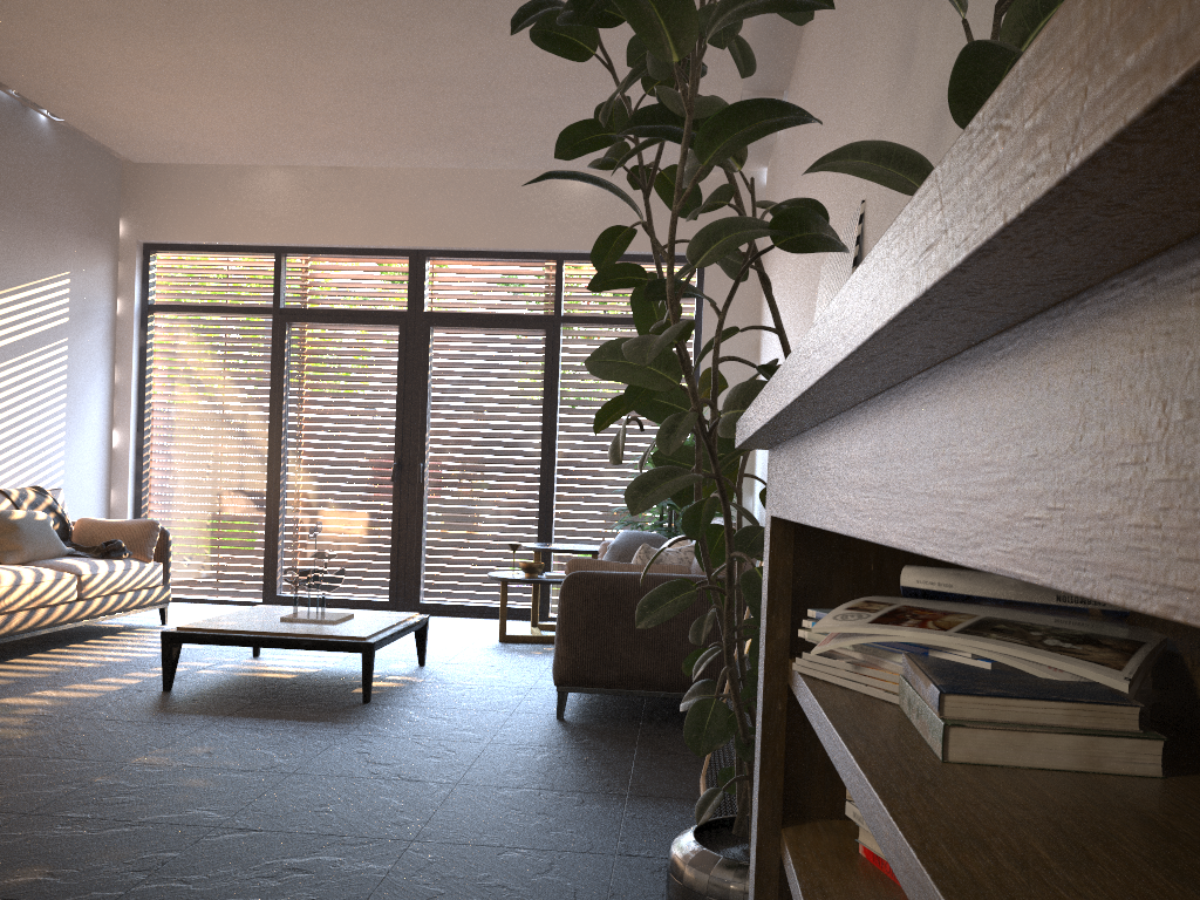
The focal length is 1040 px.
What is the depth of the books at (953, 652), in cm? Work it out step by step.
Opposite edges: (797, 631), (1070, 674)
Physical span ~ 32.0 cm
Apparent span = sqrt((1070 - 797)**2 + (674 - 631)**2) = 276 px
Depth = focal length * physical span / apparent span = 1040 * 32.0 / 276 = 120.6 cm
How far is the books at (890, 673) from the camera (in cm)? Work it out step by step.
Opposite edges: (797, 666), (1148, 680)
Physical span ~ 39.7 cm
Apparent span = sqrt((1148 - 797)**2 + (680 - 666)**2) = 351 px
Depth = focal length * physical span / apparent span = 1040 * 39.7 / 351 = 117.6 cm
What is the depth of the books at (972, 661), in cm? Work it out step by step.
Opposite edges: (815, 647), (1099, 680)
Physical span ~ 33.5 cm
Apparent span = sqrt((1099 - 815)**2 + (680 - 647)**2) = 286 px
Depth = focal length * physical span / apparent span = 1040 * 33.5 / 286 = 121.8 cm
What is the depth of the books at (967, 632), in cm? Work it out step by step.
Opposite edges: (839, 605), (1153, 659)
Physical span ~ 35.1 cm
Apparent span = sqrt((1153 - 839)**2 + (659 - 605)**2) = 319 px
Depth = focal length * physical span / apparent span = 1040 * 35.1 / 319 = 114.4 cm
